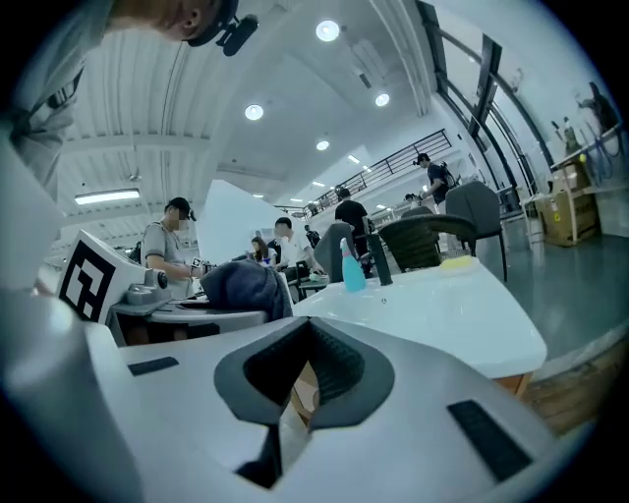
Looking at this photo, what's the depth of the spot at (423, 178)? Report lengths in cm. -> 413.6 cm
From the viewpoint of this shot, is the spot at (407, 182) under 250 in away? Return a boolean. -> true
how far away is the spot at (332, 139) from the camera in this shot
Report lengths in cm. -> 482.9 cm
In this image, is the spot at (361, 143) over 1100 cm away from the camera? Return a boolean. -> false
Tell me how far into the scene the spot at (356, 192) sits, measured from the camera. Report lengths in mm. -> 5826 mm
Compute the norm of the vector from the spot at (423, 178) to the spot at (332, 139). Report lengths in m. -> 3.517 m
